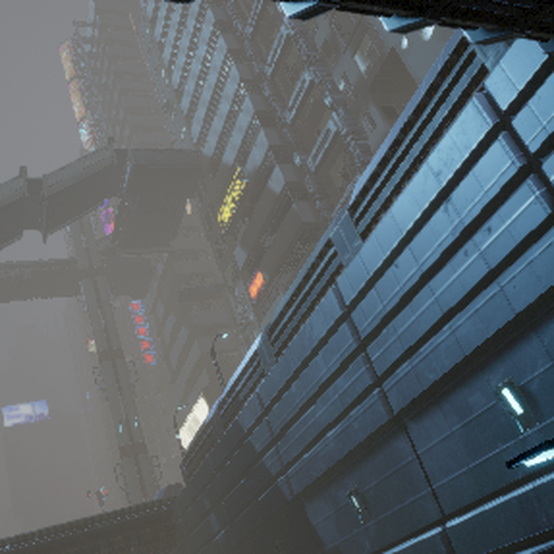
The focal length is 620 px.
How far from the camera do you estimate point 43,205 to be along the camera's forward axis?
4465cm

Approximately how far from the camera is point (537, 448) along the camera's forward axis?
327 cm

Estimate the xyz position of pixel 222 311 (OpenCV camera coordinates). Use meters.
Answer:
(-5.32, 3.47, 61.25)

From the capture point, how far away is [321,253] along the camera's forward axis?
16.5 m

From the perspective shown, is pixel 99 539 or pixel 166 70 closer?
pixel 99 539

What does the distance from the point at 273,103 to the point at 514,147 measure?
30426 millimetres

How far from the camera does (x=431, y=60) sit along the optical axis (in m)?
29.5

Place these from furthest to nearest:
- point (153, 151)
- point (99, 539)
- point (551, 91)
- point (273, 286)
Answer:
point (153, 151) → point (273, 286) → point (99, 539) → point (551, 91)

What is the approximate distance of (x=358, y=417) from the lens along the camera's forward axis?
14.6 m

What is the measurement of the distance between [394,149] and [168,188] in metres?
39.2

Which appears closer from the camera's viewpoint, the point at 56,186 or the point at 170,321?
the point at 56,186

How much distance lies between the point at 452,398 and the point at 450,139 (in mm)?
4951

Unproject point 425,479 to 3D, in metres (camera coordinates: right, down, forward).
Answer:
(3.17, 4.32, 12.91)

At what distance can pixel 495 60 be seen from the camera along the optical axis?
35.5 ft

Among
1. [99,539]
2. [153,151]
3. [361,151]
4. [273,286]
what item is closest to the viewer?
[99,539]

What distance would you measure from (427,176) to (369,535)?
8.86 meters

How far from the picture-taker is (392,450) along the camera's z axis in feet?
45.5

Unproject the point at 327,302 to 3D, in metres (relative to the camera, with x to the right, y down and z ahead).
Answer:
(1.27, 0.64, 15.46)

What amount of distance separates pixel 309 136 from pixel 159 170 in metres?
13.9

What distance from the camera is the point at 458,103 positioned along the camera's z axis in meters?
11.8

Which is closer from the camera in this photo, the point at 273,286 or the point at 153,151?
the point at 273,286

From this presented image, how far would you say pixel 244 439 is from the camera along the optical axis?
828 inches

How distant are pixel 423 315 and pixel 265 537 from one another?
1191cm
